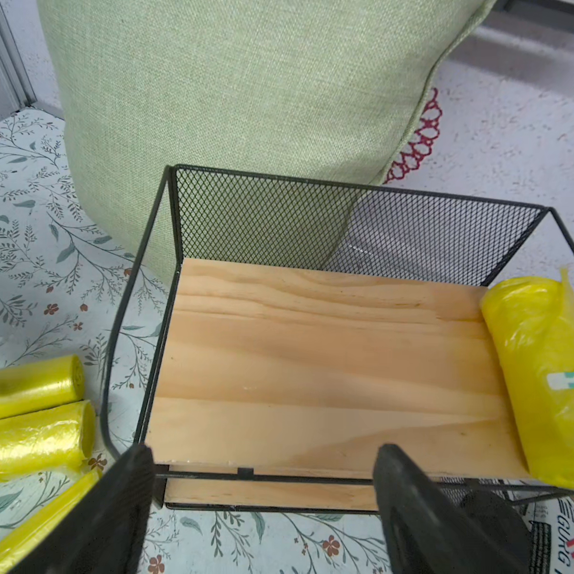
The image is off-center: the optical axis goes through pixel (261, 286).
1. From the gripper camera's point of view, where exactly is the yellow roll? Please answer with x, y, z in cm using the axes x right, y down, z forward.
[19.6, 3.1, 22.4]
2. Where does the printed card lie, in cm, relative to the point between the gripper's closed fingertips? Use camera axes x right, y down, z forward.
[29.2, 18.1, 21.2]
